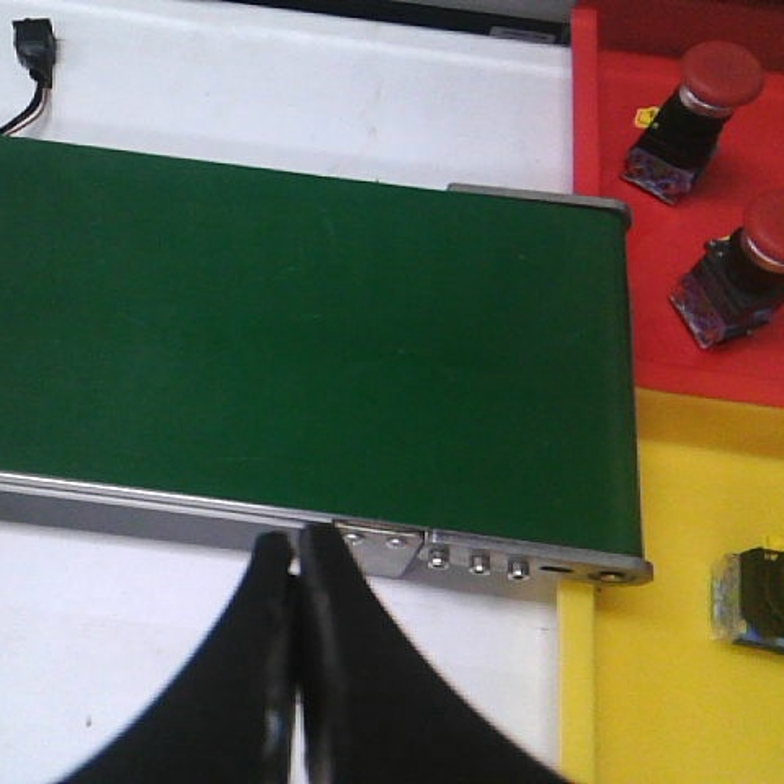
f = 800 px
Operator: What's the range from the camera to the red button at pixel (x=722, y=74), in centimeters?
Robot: Around 36.6 cm.
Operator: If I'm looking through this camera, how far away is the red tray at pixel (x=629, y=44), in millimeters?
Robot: Roughly 470 mm.
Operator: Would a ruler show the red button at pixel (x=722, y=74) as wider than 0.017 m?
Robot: yes
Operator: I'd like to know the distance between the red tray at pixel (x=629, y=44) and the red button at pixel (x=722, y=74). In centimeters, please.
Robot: Close to 11.7 cm.
